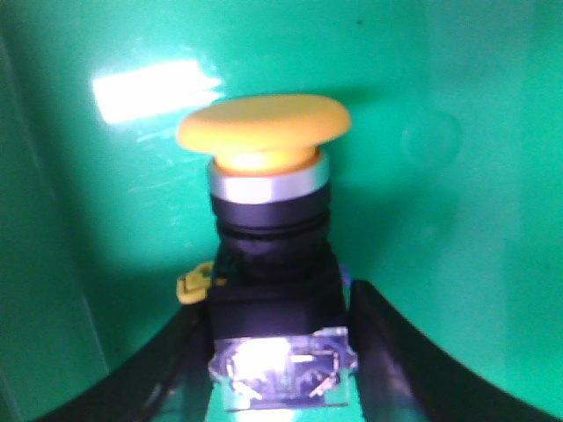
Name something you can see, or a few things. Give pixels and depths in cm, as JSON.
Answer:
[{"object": "button", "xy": [265, 132], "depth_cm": 9.0}, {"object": "green wall", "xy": [35, 291], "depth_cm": 12.2}]

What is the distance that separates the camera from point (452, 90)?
0.121 metres

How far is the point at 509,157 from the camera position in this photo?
12.8cm

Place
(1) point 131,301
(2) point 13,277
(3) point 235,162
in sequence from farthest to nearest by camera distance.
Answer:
(1) point 131,301
(2) point 13,277
(3) point 235,162

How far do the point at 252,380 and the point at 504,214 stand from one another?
0.090 meters

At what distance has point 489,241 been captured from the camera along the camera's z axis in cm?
13.6

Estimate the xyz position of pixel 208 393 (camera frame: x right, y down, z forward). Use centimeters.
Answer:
(-1.8, 4.6, 10.3)

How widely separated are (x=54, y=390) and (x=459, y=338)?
0.127 meters

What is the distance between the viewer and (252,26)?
0.382 ft

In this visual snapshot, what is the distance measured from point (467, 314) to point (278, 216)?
0.085 meters

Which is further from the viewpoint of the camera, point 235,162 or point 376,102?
point 376,102

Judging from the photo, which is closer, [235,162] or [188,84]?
[235,162]

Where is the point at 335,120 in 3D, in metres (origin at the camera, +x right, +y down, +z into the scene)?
(0.011, -0.018, 0.096)

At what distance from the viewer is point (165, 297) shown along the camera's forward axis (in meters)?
0.137

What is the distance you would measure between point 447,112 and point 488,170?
0.022 meters

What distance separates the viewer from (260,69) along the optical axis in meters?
0.119

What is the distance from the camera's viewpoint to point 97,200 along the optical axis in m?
0.129

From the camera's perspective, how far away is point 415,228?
0.134m
